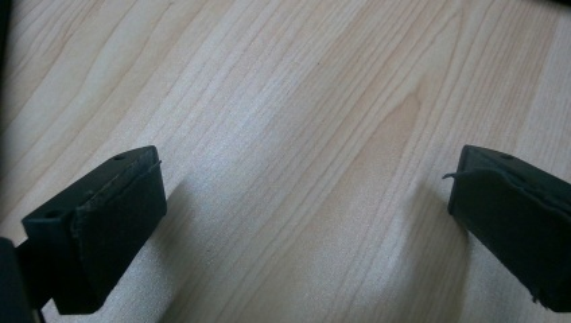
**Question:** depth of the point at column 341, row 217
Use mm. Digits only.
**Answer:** 96

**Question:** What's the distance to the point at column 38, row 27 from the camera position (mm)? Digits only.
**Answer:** 126

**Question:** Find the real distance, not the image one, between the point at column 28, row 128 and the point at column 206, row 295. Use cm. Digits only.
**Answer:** 9.1

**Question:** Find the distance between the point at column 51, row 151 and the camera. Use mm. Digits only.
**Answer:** 104

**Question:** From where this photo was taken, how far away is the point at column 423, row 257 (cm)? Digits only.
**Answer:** 9.1

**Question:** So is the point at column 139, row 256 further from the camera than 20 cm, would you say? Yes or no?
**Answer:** no

